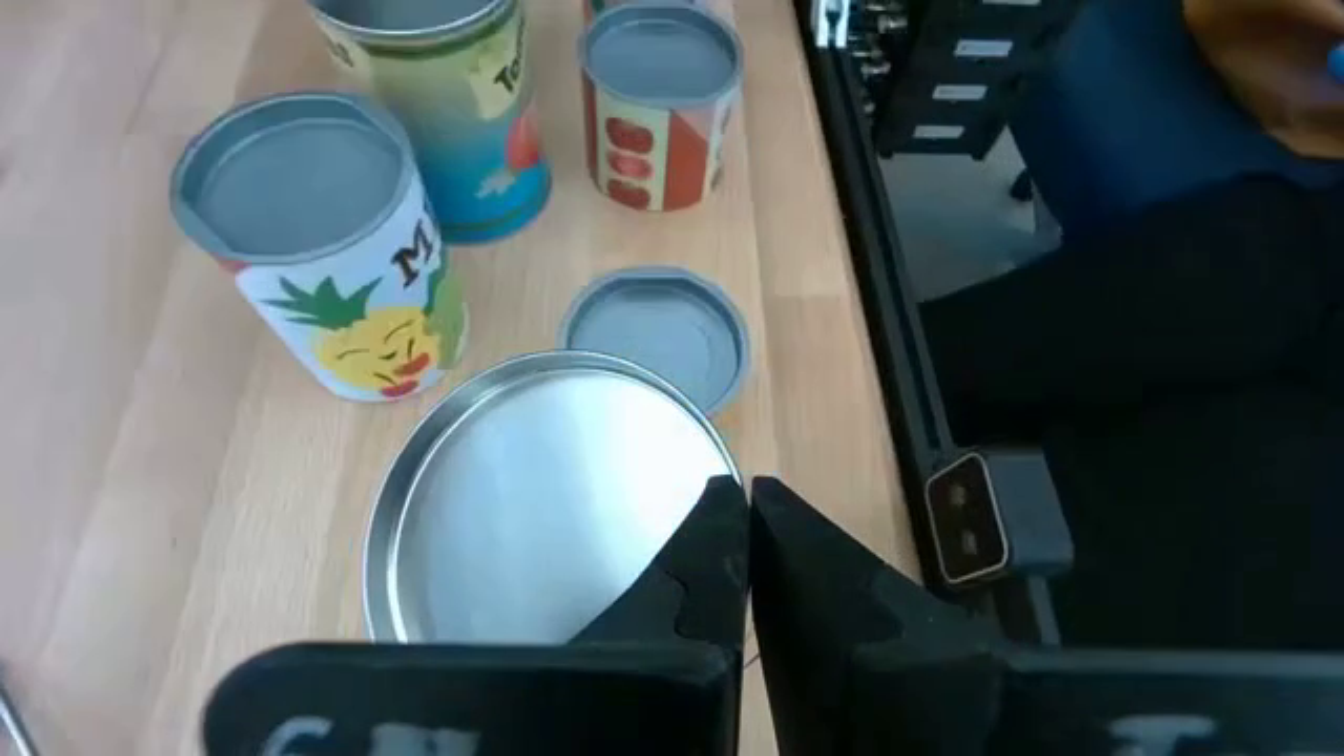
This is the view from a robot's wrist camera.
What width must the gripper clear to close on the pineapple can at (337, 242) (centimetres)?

6.1 centimetres.

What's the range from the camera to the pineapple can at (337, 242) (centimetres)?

17.8 centimetres.

